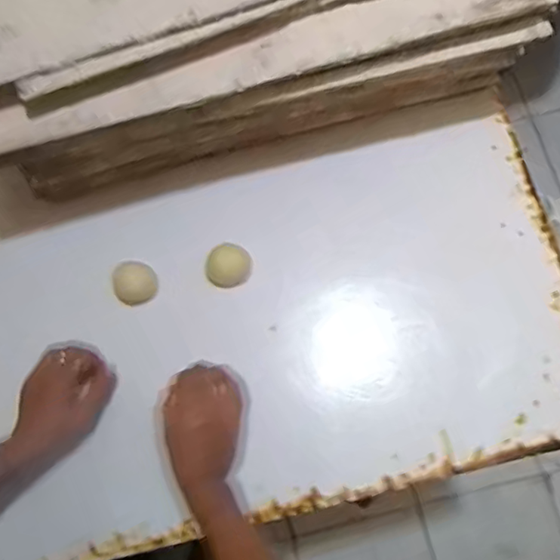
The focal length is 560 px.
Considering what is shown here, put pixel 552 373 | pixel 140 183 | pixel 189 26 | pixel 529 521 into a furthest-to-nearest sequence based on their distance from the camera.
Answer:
pixel 529 521 > pixel 140 183 > pixel 552 373 > pixel 189 26

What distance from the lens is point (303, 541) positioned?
126.5 centimetres

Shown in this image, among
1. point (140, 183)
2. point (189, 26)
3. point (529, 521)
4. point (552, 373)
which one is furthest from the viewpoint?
point (529, 521)

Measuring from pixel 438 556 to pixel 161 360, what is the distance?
1.03 m

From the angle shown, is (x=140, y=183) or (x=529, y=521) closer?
(x=140, y=183)

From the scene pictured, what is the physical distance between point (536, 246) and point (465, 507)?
36.59 inches

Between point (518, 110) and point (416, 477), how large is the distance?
1279 millimetres

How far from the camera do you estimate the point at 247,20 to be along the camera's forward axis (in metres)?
0.52

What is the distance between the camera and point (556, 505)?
1.29m

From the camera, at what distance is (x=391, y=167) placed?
2.114 ft

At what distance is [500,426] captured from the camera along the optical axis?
0.58m

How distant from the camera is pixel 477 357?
2.010 ft

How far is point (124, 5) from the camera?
515 mm

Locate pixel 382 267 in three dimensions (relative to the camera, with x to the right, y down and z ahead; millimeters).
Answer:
(117, -14, 644)

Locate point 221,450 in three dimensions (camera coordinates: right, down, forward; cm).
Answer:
(-5.5, 16.2, 53.2)

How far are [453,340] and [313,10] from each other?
371mm

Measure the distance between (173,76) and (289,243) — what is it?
0.22 meters

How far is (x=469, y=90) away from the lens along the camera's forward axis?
26.86 inches

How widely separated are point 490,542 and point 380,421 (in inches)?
36.05

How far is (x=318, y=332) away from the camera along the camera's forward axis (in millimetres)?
638

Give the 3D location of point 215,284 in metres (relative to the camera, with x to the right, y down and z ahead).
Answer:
(-0.073, 0.006, 0.637)

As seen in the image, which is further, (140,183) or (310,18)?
(140,183)

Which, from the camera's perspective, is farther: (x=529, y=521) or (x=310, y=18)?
(x=529, y=521)
